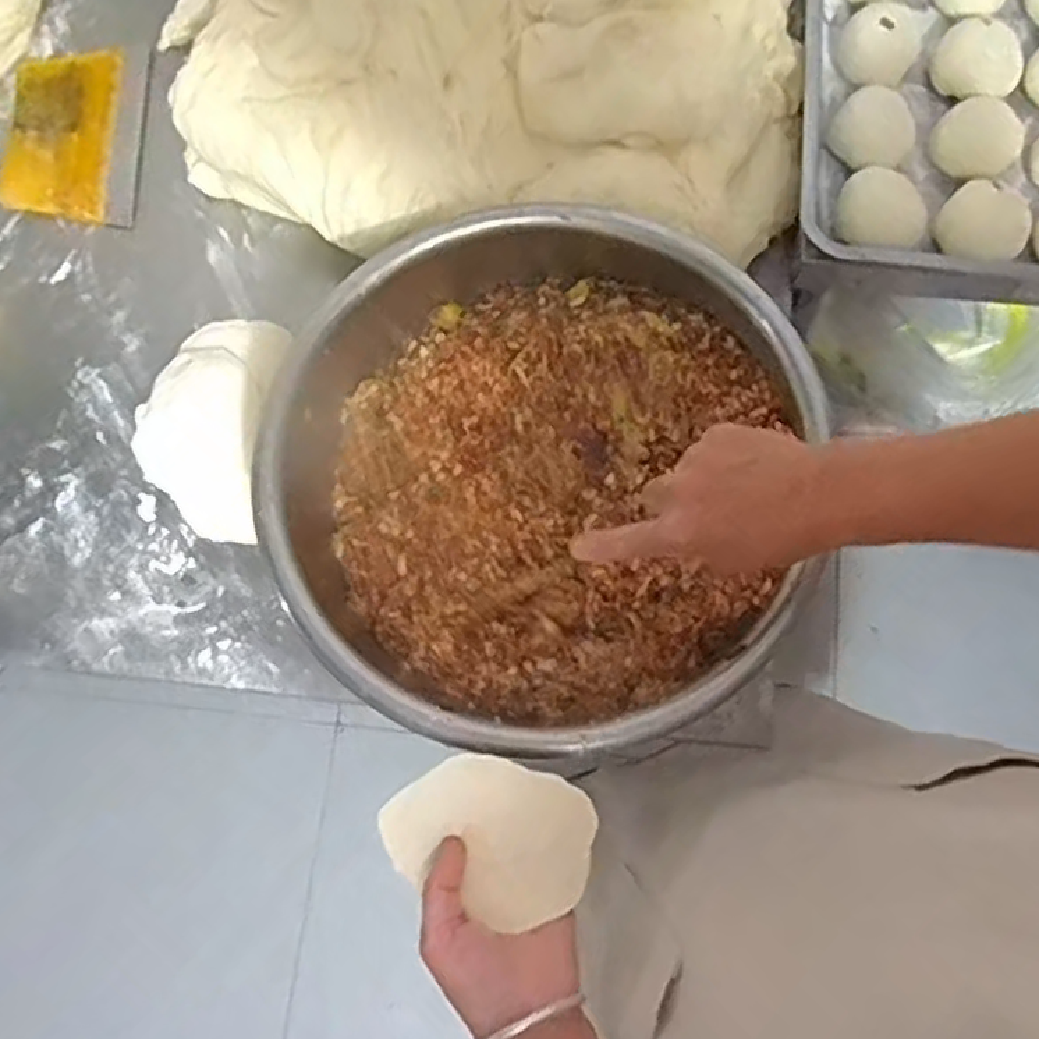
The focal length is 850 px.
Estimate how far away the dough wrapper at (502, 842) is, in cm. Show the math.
Opposite edges: (377, 830), (598, 830)
True span ≈ 12.9 cm
Span in the image = 598 - 377 = 221 px
Depth = focal length × true span / span in the image = 850 × 12.9 / 221 = 49.6 cm
